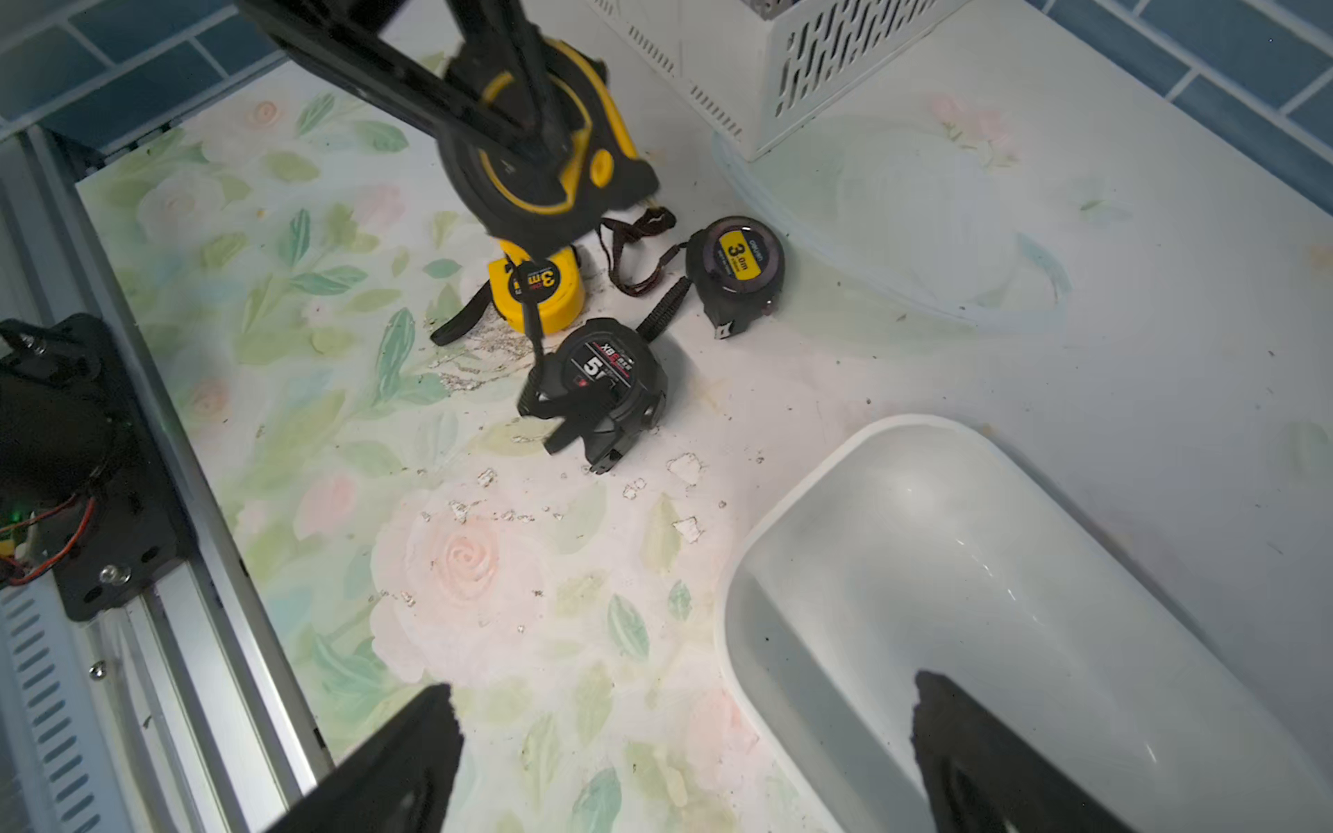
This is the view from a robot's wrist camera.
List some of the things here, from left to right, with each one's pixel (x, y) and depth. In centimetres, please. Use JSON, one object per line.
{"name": "yellow tape measure", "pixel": [556, 284], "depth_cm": 30.4}
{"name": "white plastic basket", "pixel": [756, 80], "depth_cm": 30.5}
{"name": "white plastic tray", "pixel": [918, 543], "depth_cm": 27.4}

